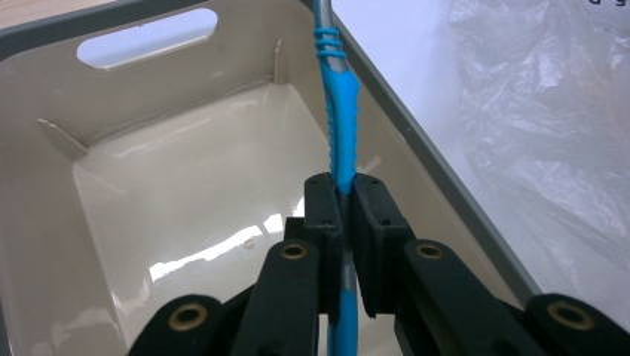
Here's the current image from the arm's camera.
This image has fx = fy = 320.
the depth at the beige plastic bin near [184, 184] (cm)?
Its depth is about 23cm.

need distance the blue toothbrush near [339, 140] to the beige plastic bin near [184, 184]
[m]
That's roughly 0.17m.

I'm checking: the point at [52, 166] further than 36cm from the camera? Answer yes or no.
No.

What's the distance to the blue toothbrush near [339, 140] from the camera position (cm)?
It's about 9cm away.

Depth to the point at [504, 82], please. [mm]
291mm or so.

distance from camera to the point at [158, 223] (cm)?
21cm or so.

